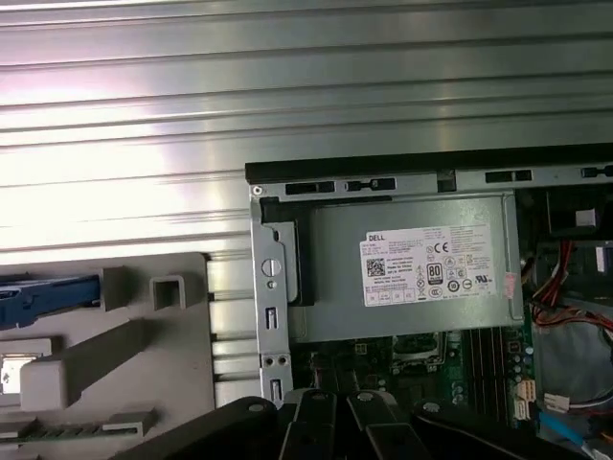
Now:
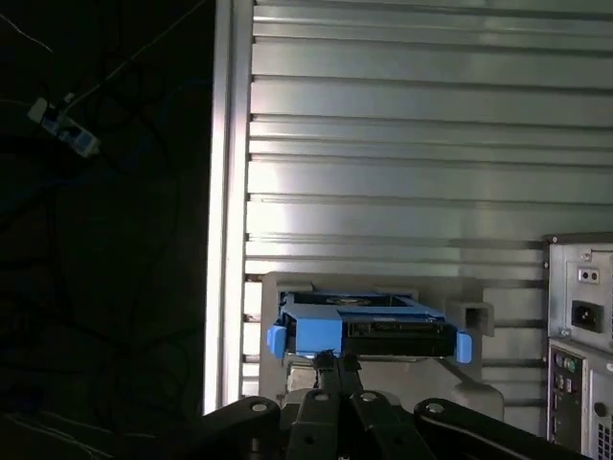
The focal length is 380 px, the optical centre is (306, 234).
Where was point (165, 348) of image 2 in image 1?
hidden
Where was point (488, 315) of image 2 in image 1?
[181, 287]
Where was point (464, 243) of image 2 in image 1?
[185, 218]
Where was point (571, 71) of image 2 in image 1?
[284, 32]
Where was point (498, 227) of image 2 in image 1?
[220, 198]
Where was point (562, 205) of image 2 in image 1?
hidden
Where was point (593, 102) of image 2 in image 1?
[310, 60]
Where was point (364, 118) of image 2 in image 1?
[73, 102]
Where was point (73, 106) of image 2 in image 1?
out of view
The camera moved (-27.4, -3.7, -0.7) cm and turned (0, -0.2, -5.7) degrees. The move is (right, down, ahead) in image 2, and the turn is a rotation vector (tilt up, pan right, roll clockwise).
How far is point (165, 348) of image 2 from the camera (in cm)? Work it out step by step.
Same point in image 1: hidden, so can't triangulate
Estimated depth ≈ 117.7 cm
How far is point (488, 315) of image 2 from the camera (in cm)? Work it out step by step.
Same point in image 1: (181, 287)
Lens distortion: small
Without the rotation = (181, 287) rotated by (0, 0.2, 5.7) degrees = (178, 274)
Shift in x = 178 - 488 = -310 px
Pixels from centre = 178 - 306 = -128 px
Depth = (focal length · move right - pixels from centre · move ahead) / shift = (380 · (-27.4) - (-128) · (-0.7)) / (-310) = (-10412 - 89.6) / (-310) = -10501.6 / (-310) = 33.9 cm
